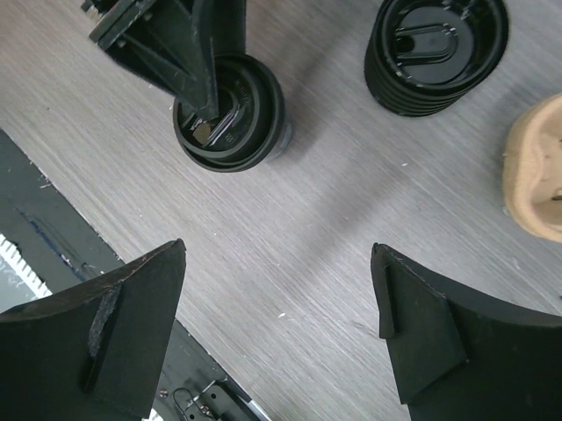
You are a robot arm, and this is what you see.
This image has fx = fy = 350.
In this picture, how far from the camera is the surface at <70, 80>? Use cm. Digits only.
40.0
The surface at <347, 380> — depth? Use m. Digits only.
0.349
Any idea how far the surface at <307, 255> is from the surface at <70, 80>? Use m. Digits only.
0.343
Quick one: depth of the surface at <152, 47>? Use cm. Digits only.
19.8
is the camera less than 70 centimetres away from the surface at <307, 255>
yes
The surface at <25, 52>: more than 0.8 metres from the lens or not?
no
